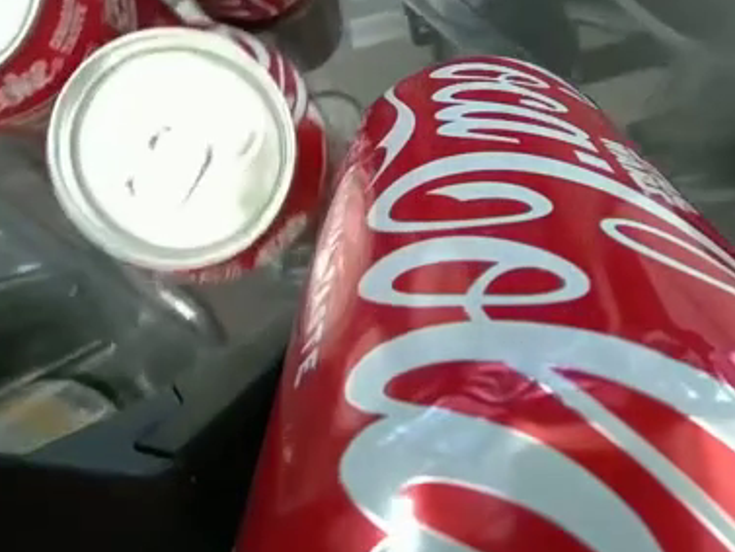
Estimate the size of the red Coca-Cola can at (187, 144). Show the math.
Physical size: about 5.7 cm
Edge pixels: (187, 28), (187, 279)
Apparent size = 279 - 28 = 251 px
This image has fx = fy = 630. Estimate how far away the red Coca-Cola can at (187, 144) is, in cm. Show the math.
Distance = focal length * physical size / apparent size = 630 * 5.7 / 251 = 14.3 cm
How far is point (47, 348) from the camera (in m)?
0.256
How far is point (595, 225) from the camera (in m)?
0.070
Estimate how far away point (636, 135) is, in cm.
29.5
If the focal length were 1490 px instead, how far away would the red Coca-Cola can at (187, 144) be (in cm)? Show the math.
Distance = focal length * physical size / apparent size = 1490 * 5.7 / 251 = 33.8 cm
